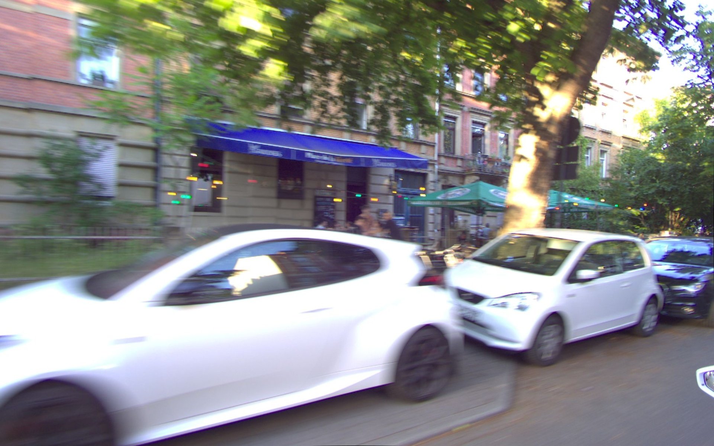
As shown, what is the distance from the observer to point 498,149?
22.5 metres

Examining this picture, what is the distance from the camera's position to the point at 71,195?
11.3m

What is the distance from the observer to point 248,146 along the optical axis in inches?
453

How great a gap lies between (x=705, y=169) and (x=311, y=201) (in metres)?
15.4

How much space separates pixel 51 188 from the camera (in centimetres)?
965

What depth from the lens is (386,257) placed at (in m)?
3.26

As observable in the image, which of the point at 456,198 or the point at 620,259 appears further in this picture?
the point at 456,198

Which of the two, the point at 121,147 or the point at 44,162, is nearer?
the point at 44,162

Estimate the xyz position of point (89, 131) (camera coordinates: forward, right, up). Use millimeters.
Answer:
(11515, -8511, 2868)

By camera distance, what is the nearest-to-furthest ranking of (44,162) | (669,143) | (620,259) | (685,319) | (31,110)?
(620,259), (685,319), (44,162), (31,110), (669,143)

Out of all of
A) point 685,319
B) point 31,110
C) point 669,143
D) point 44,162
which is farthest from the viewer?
point 669,143

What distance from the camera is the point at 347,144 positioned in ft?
50.2

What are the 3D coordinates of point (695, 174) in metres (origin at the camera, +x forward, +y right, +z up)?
(17.29, 15.86, 2.31)

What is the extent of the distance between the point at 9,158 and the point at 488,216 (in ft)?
67.3

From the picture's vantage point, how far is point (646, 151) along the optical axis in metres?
18.0

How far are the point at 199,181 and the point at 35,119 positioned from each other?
5145 millimetres

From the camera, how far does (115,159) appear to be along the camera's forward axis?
38.7ft

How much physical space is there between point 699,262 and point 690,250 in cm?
219

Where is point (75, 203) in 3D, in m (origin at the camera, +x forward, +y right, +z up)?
(11.44, -8.88, 0.68)

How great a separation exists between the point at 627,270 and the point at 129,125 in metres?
13.8

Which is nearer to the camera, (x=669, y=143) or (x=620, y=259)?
(x=620, y=259)

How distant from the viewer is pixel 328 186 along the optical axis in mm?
15638

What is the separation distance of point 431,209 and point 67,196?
14726mm
